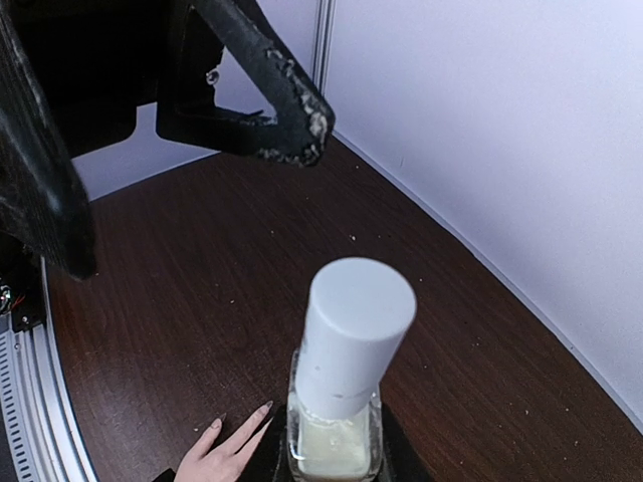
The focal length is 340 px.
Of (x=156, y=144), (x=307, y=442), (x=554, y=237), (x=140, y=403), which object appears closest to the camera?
(x=307, y=442)

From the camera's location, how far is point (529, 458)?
35.5cm

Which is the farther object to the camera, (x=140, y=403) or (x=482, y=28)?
(x=482, y=28)

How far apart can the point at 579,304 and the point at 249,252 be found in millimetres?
583

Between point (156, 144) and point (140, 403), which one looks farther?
point (156, 144)

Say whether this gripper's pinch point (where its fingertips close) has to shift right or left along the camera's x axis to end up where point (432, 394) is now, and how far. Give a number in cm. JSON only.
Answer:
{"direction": "right", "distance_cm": 14.5}

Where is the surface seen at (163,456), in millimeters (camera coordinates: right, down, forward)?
(-198, 265, 324)

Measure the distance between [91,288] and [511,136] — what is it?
732mm

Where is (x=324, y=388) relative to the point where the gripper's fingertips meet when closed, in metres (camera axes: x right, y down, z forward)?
(-0.002, -0.027, -0.033)

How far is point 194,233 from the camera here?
564 millimetres

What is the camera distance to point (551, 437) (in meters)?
0.375

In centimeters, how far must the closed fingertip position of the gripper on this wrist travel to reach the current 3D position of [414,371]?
39.5

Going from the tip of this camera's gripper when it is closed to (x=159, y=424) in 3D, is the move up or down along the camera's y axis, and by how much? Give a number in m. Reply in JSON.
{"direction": "down", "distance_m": 0.179}

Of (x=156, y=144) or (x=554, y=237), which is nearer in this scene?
(x=554, y=237)

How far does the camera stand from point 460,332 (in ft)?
1.613

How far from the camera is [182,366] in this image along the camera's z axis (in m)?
0.409

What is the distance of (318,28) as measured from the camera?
2.324 feet

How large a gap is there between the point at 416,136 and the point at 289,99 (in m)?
0.642

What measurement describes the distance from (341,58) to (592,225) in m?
0.638

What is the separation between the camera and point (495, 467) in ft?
1.146

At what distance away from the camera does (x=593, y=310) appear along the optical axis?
0.454 metres

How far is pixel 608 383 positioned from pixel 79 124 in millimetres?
763

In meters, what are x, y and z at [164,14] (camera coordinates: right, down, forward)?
(-0.053, -0.074, 0.087)

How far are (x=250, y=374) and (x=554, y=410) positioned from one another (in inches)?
18.33

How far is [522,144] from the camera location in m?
0.478

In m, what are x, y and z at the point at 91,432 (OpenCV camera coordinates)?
(-0.304, 0.251, 0.320)

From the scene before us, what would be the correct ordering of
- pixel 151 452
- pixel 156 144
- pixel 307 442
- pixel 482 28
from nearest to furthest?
pixel 307 442 → pixel 151 452 → pixel 482 28 → pixel 156 144
